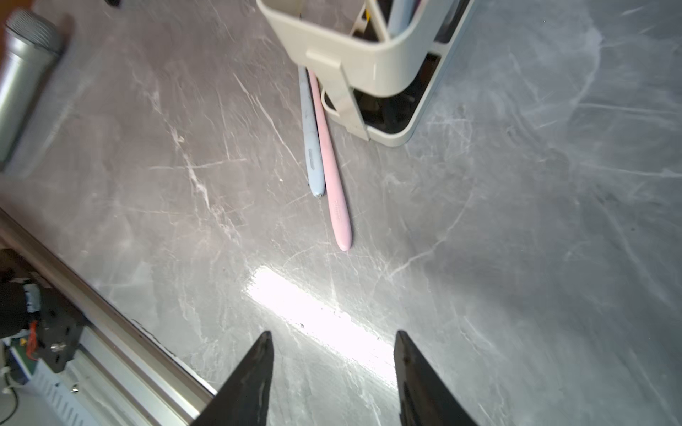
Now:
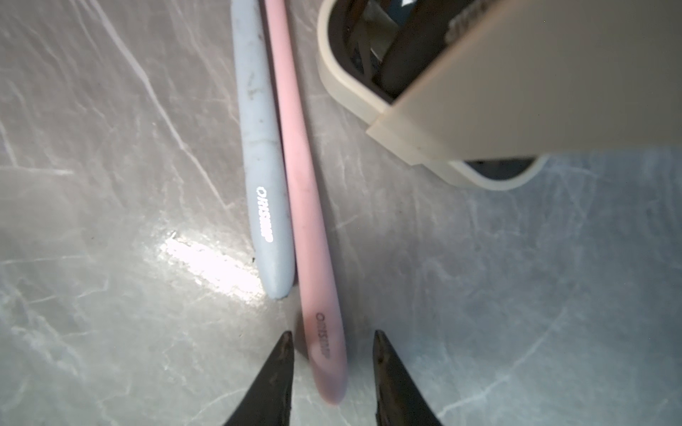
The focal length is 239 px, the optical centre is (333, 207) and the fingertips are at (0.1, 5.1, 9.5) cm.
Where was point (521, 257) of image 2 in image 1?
[437, 168]
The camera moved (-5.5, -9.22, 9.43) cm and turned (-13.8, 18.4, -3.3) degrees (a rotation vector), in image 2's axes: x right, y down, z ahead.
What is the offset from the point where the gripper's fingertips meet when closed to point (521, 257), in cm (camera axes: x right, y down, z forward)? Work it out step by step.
Same point in image 1: (437, 168)
Lens distortion: small
Corrected for the turn = (437, 168) rotated by (13.8, -18.4, 3.3) degrees = (362, 115)
Disparity in x = 362 - 521 = -159 px
Pixels from centre = 362 - 333 = 29 px
Depth = (focal length * move right - pixels from centre * move ahead) / disparity = (239 * (-5.5) - 29 * 9.43) / (-159) = (-1314.5 - 273.47) / (-159) = -1587.97 / (-159) = 10.0 cm
Right of the camera ~ 7.9 cm
Down from the camera ~ 1.9 cm
From the fingertips = (right, down, depth) - fingertips = (7.9, 1.9, 10.0) - (0.1, 5.1, 9.5) = (7.8, -3.2, 0.5) cm
Between the fingers? no
